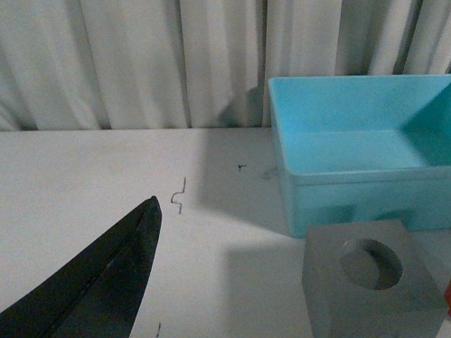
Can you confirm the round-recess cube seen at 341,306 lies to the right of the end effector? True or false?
True.
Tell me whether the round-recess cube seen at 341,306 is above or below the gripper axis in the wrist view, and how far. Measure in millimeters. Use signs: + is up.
-177
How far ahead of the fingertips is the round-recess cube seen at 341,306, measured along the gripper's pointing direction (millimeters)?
84
